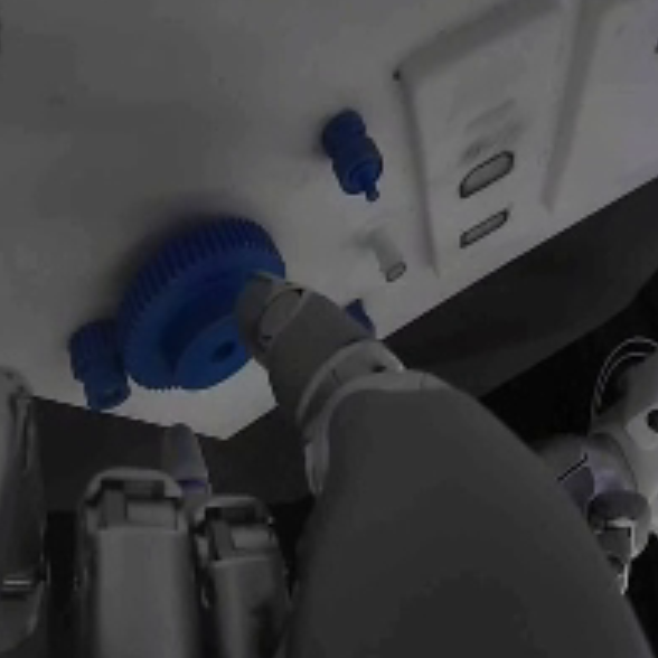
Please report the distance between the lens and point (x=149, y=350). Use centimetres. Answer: 14.4 cm
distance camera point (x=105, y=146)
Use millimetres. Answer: 101 mm
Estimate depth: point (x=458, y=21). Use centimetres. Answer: 11.9 cm
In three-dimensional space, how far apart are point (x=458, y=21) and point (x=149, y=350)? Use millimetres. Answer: 125 mm
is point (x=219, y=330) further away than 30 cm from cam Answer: no
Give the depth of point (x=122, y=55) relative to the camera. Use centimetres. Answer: 8.7 cm
